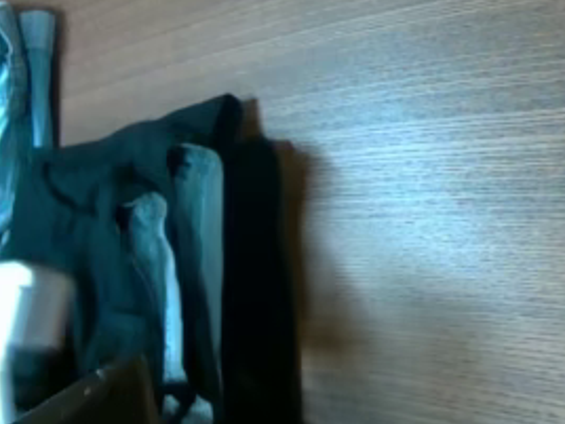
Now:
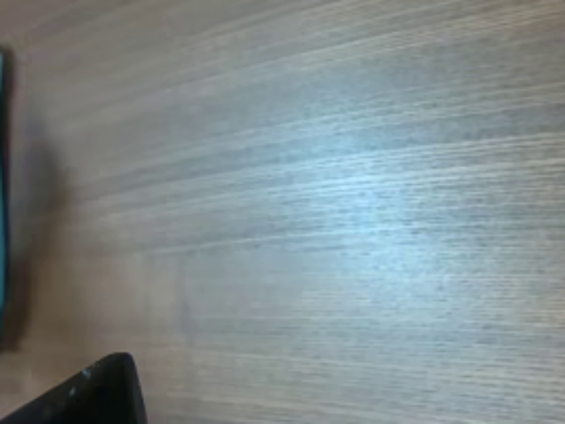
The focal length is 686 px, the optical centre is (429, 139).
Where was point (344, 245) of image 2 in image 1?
[389, 213]
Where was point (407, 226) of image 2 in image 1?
[454, 196]
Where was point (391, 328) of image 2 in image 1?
[434, 297]
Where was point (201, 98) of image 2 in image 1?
[249, 62]
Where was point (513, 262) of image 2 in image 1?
[561, 235]
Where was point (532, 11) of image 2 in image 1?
out of view
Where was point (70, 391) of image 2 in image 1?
on the gripper
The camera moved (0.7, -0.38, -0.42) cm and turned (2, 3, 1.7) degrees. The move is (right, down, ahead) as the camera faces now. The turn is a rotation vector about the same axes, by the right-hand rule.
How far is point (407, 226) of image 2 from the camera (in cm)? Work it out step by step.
In image 1: (454, 196)
Lens distortion: small
Corrected for the turn = (454, 196) rotated by (-2, -3, -1.7) degrees = (420, 220)
Disparity in x = 420 - 407 = 13 px
Pixels from centre = 420 - 429 = -9 px
Depth = (focal length × move right - pixels from centre × move ahead) / disparity = (686 × 0.7 - (-9) × (-0.42)) / 13 = (480.2 - 3.78) / 13 = 476.42 / 13 = 36.6 cm
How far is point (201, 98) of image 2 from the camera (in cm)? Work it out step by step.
In image 1: (249, 62)
Lens distortion: small
Corrected for the turn = (249, 62) rotated by (-2, -3, -1.7) degrees = (209, 91)
Disparity in x = 209 - 201 = 8 px, too small to triangulate
Depth by eye ≈ 45.3 cm
